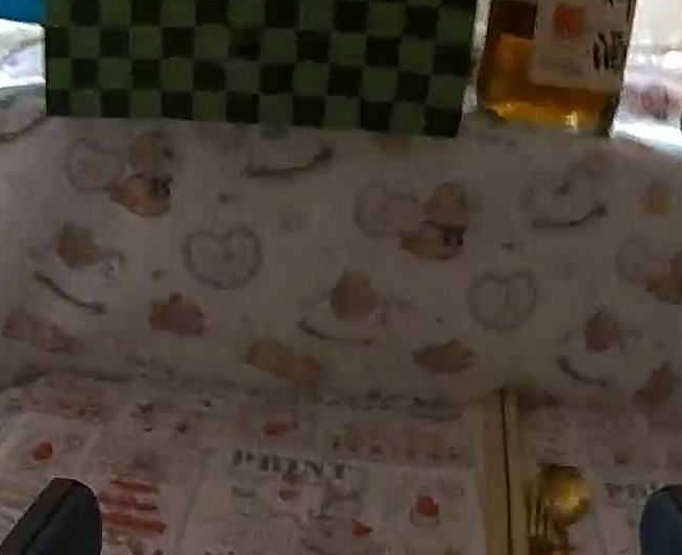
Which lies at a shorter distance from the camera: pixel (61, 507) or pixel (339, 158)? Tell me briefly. Pixel (61, 507) is closer to the camera.
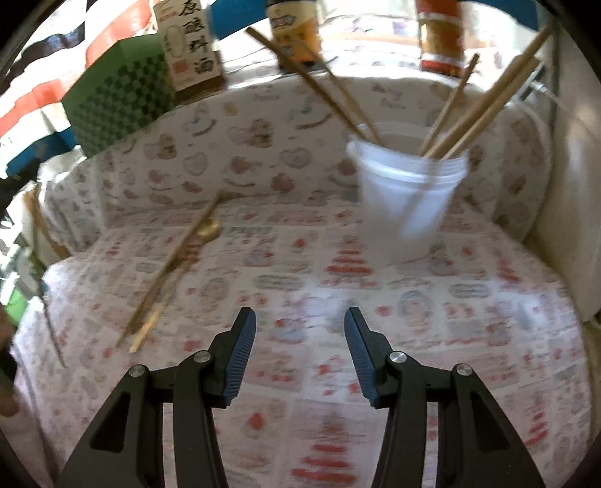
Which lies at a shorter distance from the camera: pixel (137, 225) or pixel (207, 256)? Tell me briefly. Pixel (207, 256) is closer to the camera.
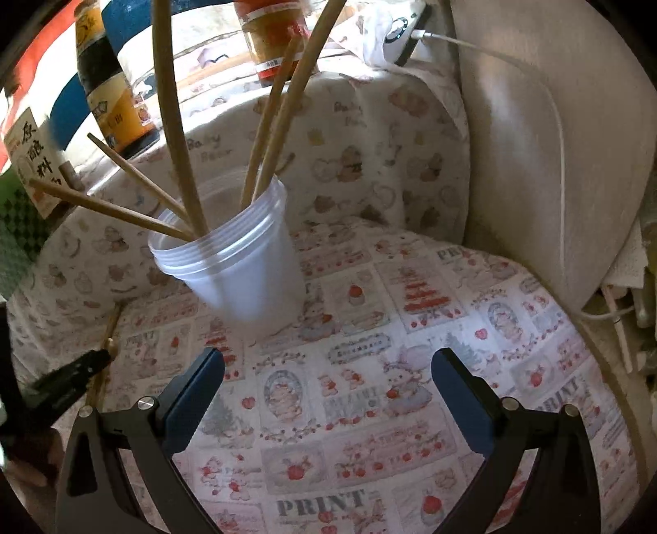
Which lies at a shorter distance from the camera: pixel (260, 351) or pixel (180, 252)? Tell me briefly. Pixel (180, 252) is closer to the camera.
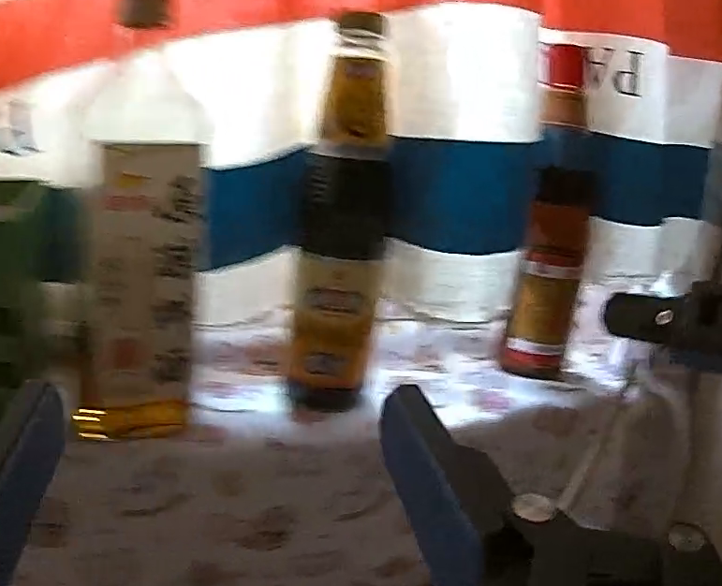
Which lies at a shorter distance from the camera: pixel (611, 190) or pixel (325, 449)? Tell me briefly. Pixel (325, 449) is closer to the camera.
